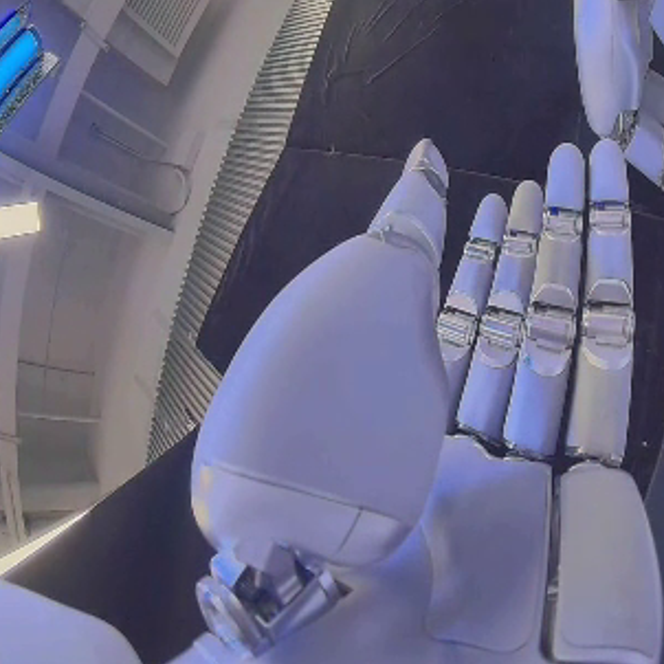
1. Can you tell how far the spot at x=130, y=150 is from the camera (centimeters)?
145 cm
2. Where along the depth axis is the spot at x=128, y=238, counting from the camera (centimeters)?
144 cm
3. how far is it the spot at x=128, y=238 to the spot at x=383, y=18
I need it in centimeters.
154 cm
